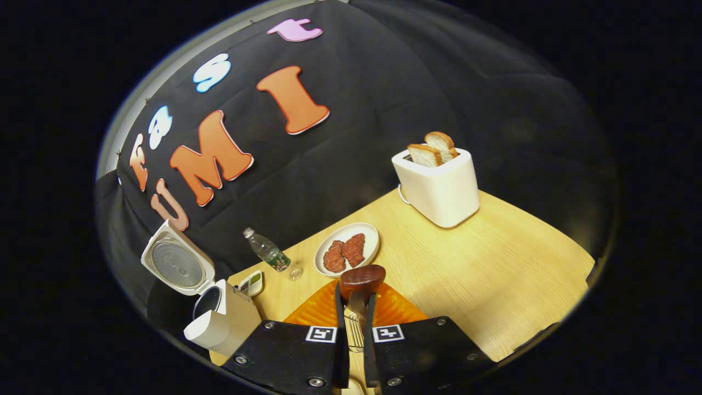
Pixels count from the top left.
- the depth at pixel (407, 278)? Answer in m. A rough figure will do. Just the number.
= 0.29
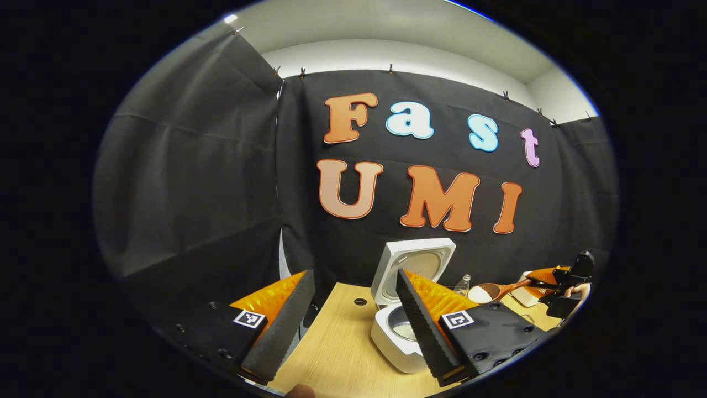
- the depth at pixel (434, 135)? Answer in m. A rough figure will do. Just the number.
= 0.69
